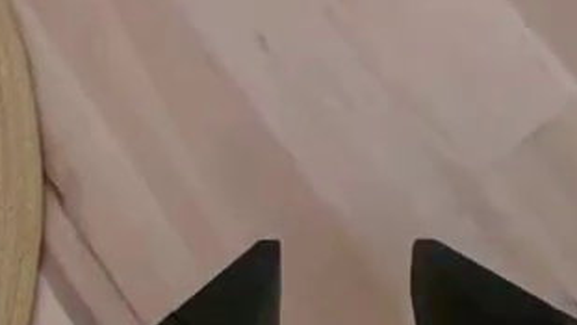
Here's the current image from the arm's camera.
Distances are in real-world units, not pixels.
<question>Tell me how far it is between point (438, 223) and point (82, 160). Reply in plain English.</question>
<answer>11.8 cm or so.</answer>
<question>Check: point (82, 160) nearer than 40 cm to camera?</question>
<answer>Yes.</answer>
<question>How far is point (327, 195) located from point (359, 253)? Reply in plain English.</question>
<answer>Looks like 2.0 cm.</answer>
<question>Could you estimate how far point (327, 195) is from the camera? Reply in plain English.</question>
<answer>Close to 19.1 cm.</answer>
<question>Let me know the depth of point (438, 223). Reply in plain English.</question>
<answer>It's about 18.6 cm away.</answer>
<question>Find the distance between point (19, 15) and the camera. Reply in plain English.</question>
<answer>Estimated at 21.1 cm.</answer>
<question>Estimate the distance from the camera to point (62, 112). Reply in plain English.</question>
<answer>I'd estimate 20.4 cm.</answer>
